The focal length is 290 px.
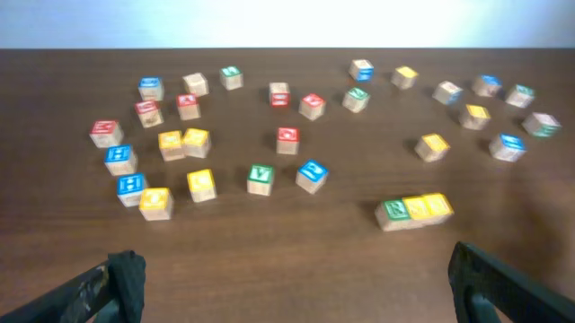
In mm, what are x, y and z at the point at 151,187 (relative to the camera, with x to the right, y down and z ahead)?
(-194, 36, 412)

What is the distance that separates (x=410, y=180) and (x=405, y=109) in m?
0.176

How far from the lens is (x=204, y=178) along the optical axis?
39.3 centimetres

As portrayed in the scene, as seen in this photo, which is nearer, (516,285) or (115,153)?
(516,285)

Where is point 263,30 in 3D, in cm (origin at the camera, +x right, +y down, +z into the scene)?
(-5.4, -28.8, 63.7)

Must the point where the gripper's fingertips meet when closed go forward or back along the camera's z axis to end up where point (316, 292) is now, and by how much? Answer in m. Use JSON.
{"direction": "forward", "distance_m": 0.248}

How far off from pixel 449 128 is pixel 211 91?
1.483 ft

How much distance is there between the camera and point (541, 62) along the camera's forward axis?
0.730 m

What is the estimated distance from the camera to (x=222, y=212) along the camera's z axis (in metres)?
0.398

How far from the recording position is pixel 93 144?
45.1 centimetres

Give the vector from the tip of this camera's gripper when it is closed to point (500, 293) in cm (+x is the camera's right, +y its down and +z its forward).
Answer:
(5.2, -0.2, -2.6)

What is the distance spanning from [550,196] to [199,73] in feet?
2.149

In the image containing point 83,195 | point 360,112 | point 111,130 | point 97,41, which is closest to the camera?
point 83,195

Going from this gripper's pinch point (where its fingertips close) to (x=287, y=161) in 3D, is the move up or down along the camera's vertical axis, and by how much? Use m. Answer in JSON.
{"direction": "up", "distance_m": 0.036}

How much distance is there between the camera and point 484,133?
54.3 cm

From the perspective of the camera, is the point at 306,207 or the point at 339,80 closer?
the point at 306,207

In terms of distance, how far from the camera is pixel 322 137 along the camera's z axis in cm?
50.1

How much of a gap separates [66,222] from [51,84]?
31.1 cm

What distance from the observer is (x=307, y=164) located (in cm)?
42.2

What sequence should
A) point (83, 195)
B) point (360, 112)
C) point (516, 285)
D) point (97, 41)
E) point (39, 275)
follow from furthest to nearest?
point (97, 41)
point (360, 112)
point (83, 195)
point (39, 275)
point (516, 285)

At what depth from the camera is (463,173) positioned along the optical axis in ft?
1.566

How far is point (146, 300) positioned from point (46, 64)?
68.3 cm

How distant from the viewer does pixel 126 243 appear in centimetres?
35.9

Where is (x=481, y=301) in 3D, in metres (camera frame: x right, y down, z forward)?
(0.048, 0.035, 0.072)

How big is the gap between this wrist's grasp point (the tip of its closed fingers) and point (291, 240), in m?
0.294

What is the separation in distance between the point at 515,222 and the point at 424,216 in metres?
0.160

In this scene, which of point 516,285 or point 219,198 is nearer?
point 516,285
